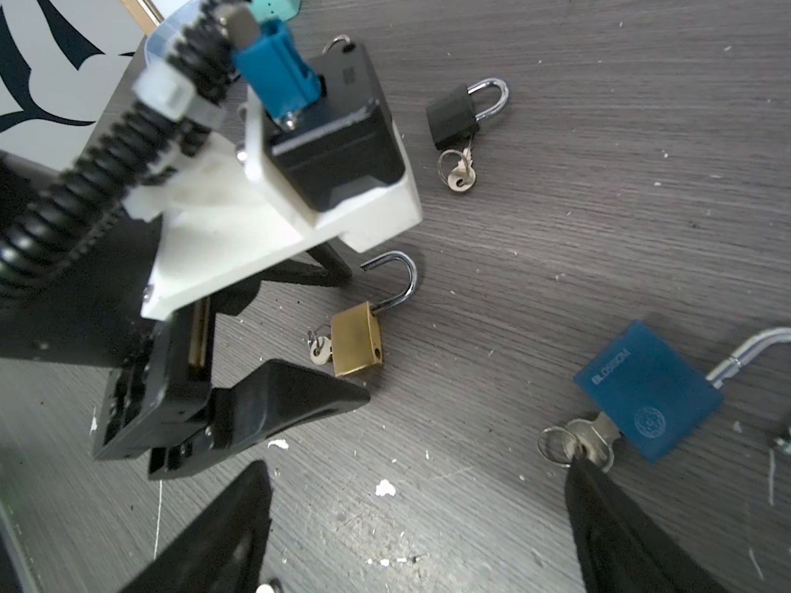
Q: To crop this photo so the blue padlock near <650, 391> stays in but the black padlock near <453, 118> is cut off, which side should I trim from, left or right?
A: left
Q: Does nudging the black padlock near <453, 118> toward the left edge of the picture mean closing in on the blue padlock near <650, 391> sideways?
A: no
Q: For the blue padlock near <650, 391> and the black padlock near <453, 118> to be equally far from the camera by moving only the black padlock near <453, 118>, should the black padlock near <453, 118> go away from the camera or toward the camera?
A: toward the camera
